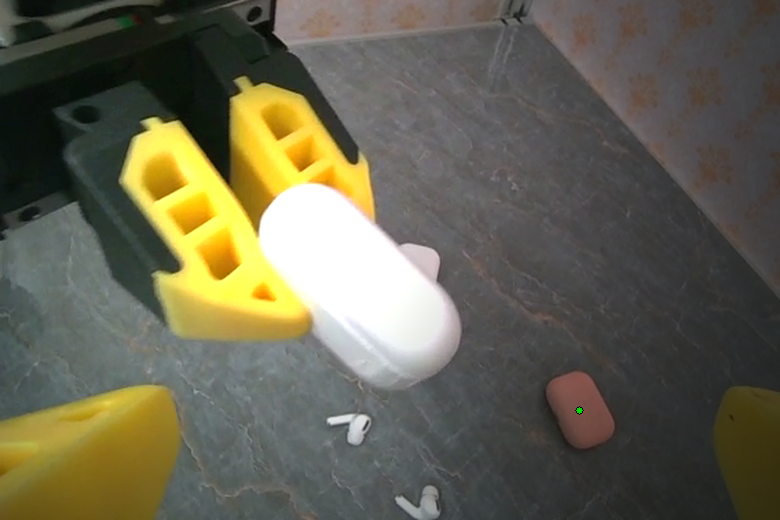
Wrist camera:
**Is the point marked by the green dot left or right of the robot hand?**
Right.

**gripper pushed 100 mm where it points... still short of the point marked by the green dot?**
Yes.

